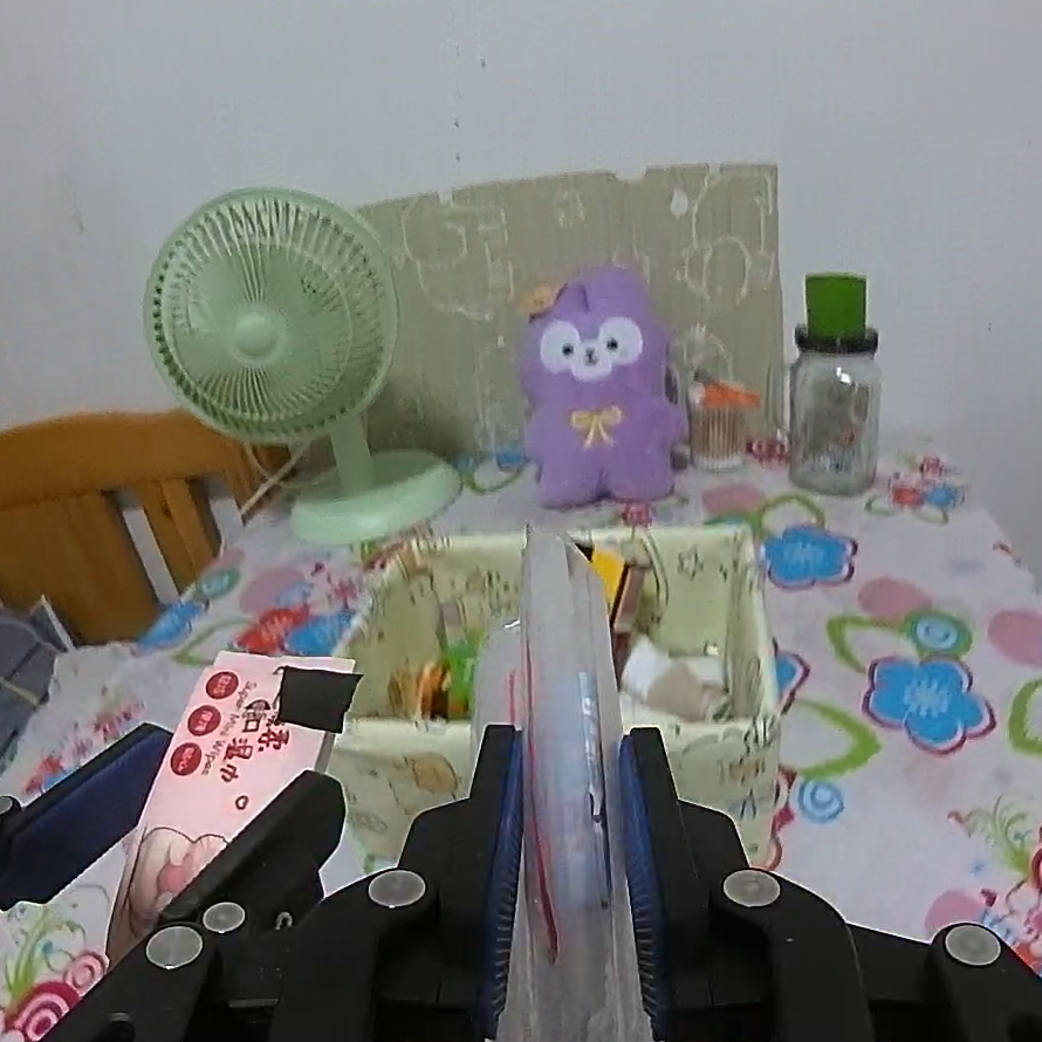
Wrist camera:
### In the camera's image, would moving the purple plush toy straight to the left head it toward the green desk fan?
Yes

### In pixel coordinates, is x of the green desk fan minus x of the purple plush toy negative or positive?
Negative

